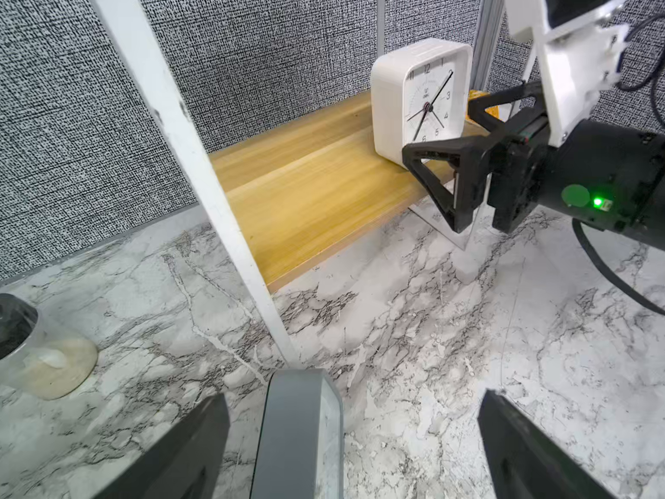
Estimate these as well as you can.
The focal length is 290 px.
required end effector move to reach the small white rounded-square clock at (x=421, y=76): 5.9 cm to the right, 9.5 cm up, 20.3 cm forward
